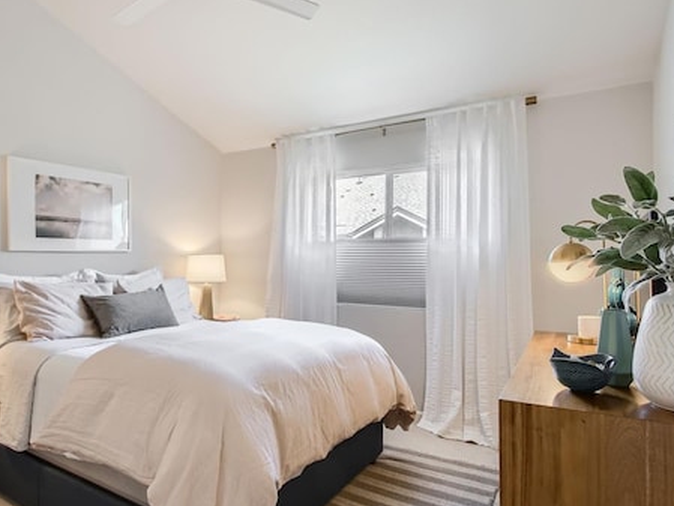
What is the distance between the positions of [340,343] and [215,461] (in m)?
1.06

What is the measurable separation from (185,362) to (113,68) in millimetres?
3027

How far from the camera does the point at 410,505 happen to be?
89.9 inches

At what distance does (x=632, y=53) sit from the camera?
2881mm

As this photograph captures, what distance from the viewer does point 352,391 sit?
7.39 ft

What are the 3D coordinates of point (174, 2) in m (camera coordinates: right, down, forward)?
(-1.07, -1.65, 2.88)

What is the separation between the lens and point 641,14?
262cm

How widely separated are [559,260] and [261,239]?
2.87 metres

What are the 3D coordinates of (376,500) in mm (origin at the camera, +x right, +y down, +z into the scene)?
(187, 1245, 2305)

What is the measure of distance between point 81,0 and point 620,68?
3.57m

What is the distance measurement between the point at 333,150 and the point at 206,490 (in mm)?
3123

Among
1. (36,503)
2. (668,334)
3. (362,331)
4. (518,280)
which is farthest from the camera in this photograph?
(362,331)

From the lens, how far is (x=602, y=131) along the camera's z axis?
10.4 ft

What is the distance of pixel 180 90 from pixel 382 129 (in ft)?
5.82

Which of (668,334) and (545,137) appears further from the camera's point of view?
(545,137)

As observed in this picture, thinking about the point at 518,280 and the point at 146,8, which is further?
the point at 518,280

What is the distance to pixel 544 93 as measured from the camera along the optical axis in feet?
10.8

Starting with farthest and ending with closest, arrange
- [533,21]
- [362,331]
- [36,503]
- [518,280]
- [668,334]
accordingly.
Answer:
[362,331] → [518,280] → [533,21] → [36,503] → [668,334]

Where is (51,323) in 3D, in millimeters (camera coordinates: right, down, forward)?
(-1640, 407, 2438)

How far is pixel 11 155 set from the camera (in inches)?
115

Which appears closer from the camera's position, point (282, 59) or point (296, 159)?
point (282, 59)

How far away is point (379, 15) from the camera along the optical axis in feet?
9.24

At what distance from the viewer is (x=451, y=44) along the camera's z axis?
2.97 meters
